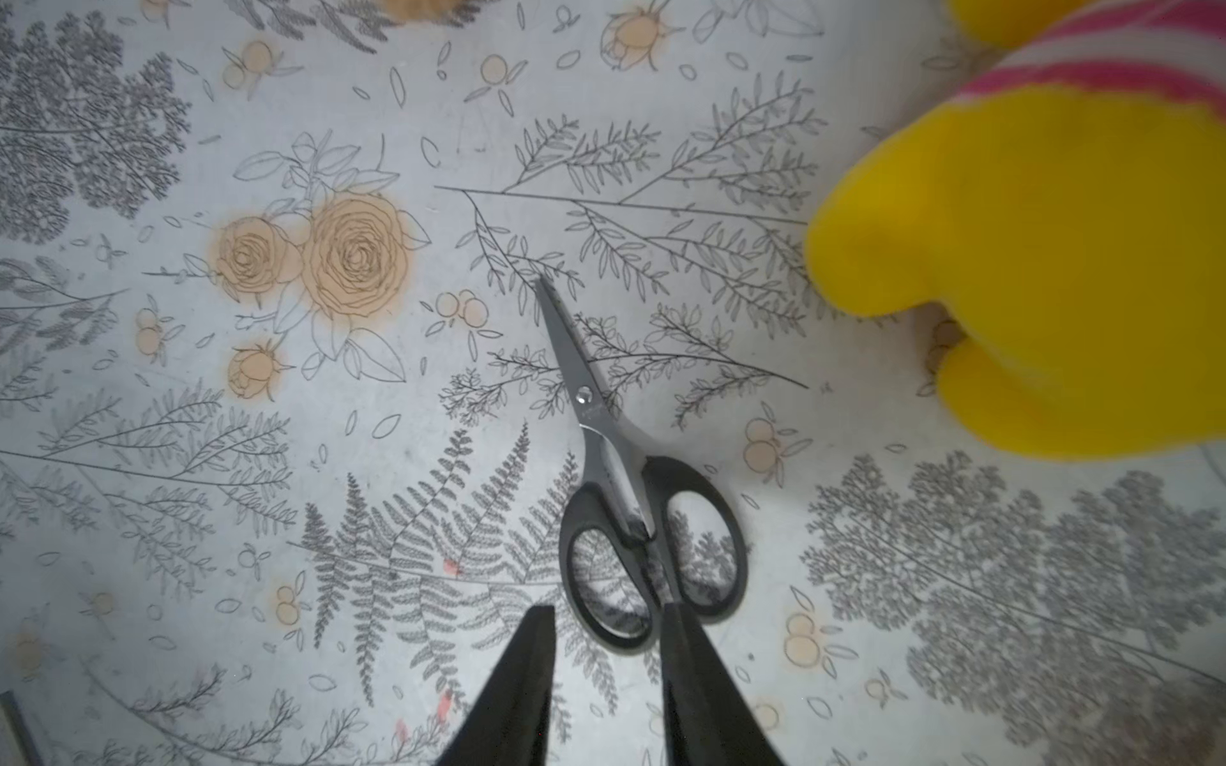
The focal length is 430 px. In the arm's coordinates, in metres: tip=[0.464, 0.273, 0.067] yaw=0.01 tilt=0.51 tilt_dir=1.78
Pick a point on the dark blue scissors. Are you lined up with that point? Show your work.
Dark blue scissors: pixel (602, 512)
Spot straight below the gripper: (622, 558)
Offset right in the image ≈ -0.007 m
Offset up in the image ≈ 0.013 m
Image right, in the arm's axes = (cos(yaw), sin(yaw)) = (cos(0.01), sin(0.01)) = (1.000, 0.010)
Image up, in the arm's axes = (-sin(yaw), cos(yaw)) = (-0.010, 1.000)
Move = offset right × image right + offset up × image up = -0.007 × (1.000, 0.010) + 0.013 × (-0.010, 1.000) = (-0.007, 0.013) m
Goal = tip + move = (0.464, 0.273) + (-0.007, 0.013) = (0.457, 0.286) m
Length of the move = √((-0.007)² + 0.013²) = 0.015 m
Lined up (within 0.02 m)? 0.015 < 0.02, so yes
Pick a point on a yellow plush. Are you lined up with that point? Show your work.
Yellow plush: pixel (1036, 209)
Spot straight below the gripper: (622, 558)
Offset right in the image ≈ 0.075 m
Offset up in the image ≈ 0.078 m
Image right, in the arm's axes = (cos(yaw), sin(yaw)) = (cos(0.01), sin(0.01)) = (1.000, 0.010)
Image up, in the arm's axes = (-sin(yaw), cos(yaw)) = (-0.010, 1.000)
Move = offset right × image right + offset up × image up = 0.075 × (1.000, 0.010) + 0.078 × (-0.010, 1.000) = (0.074, 0.079) m
Goal = tip + move = (0.464, 0.273) + (0.074, 0.079) = (0.538, 0.352) m
Length of the move = √(0.074² + 0.079²) = 0.108 m
Lined up (within 0.02 m)? 0.108 ≥ 0.02, so no
